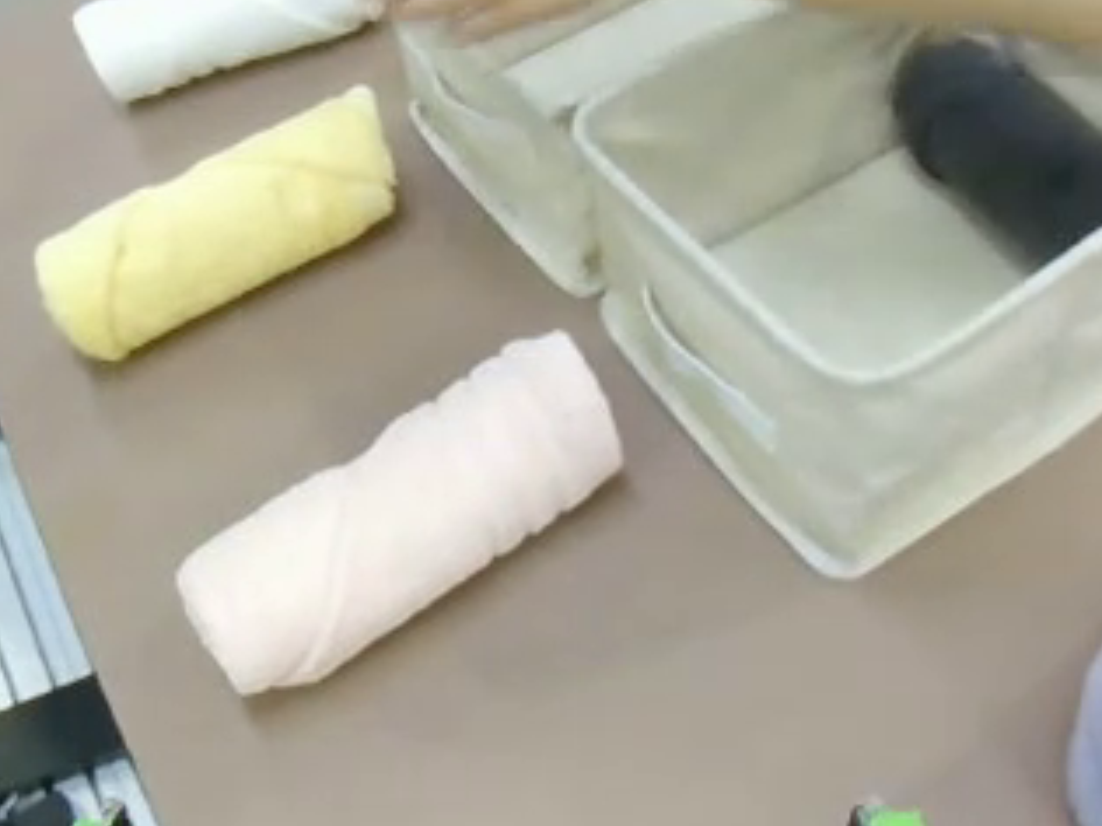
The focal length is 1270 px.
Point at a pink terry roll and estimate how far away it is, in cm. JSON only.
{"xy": [313, 575], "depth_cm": 56.2}
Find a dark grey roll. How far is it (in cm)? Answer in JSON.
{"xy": [991, 134], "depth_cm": 62.4}
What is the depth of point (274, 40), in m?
0.859
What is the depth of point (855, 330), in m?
0.653
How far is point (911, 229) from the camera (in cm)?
68.2
